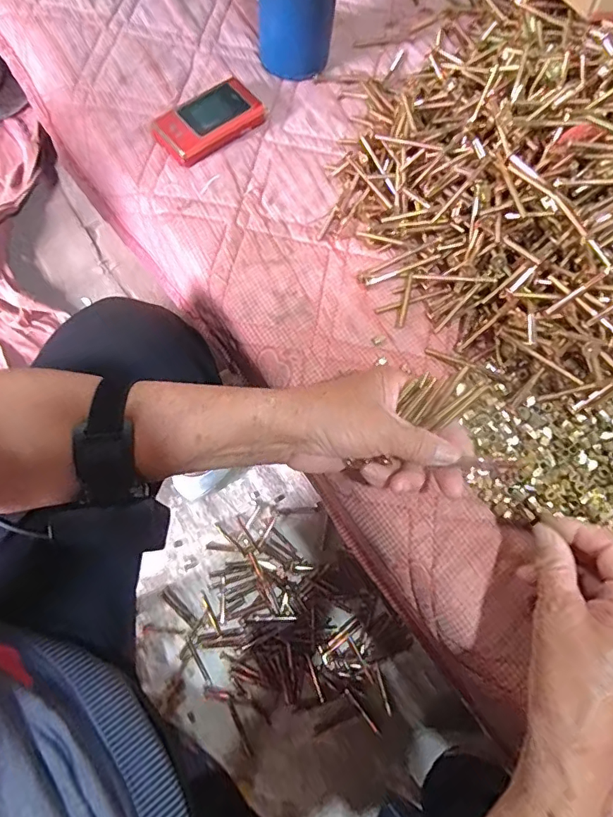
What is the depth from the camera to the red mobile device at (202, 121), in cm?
48.6
